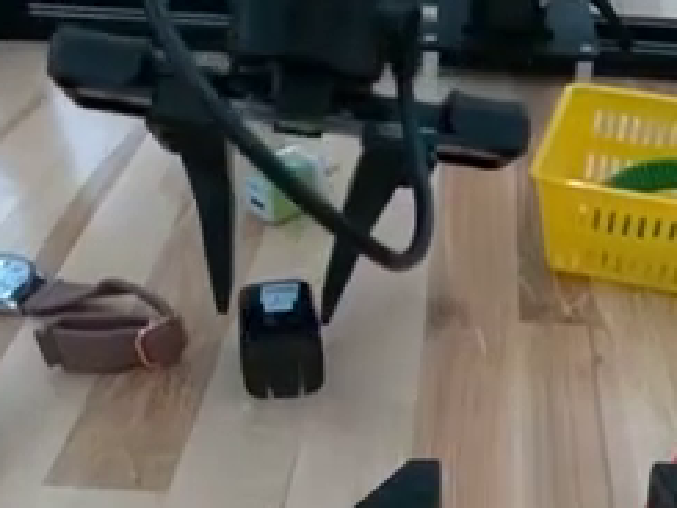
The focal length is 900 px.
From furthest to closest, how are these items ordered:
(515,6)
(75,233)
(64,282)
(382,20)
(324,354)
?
(515,6) → (75,233) → (64,282) → (324,354) → (382,20)

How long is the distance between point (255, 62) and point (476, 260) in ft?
0.557

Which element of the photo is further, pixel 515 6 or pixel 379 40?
pixel 515 6

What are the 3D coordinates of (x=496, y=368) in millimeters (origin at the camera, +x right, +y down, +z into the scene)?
(69, 50, 382)

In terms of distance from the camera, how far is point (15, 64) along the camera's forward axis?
657 mm

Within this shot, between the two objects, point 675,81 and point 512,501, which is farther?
point 675,81

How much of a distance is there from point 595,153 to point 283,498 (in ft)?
0.886

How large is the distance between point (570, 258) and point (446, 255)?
0.064 metres

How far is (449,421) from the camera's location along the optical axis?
1.173 ft

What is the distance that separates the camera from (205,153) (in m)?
0.351

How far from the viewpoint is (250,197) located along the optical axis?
0.484 m

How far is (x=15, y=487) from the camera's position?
0.339m

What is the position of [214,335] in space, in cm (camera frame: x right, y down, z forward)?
(-5.4, 3.7, 40.8)

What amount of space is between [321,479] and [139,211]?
217 mm

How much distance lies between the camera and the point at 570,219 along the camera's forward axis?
1.349 feet

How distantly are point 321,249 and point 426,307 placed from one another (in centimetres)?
7.0

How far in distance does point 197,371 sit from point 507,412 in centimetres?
13.2

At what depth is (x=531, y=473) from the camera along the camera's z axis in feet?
1.087

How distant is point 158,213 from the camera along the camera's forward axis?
49.4 centimetres

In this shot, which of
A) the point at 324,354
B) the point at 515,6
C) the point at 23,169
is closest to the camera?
the point at 324,354

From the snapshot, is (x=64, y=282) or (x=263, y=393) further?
(x=64, y=282)

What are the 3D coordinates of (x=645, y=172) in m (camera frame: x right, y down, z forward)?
(0.159, -0.043, 0.453)

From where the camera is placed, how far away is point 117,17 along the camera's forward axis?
687 millimetres
